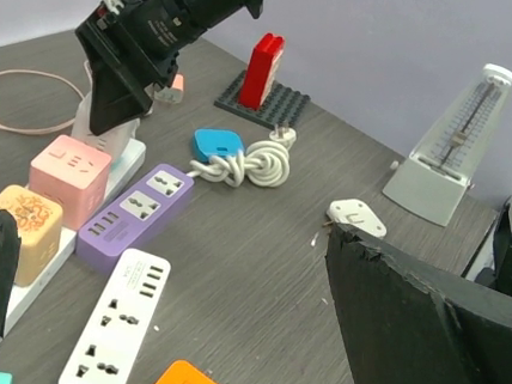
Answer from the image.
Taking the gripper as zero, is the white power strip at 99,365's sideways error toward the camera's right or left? left
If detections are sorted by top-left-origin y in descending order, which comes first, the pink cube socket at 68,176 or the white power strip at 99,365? the white power strip
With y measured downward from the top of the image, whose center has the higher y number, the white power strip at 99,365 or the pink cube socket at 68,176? the white power strip
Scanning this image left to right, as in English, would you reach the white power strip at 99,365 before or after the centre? before
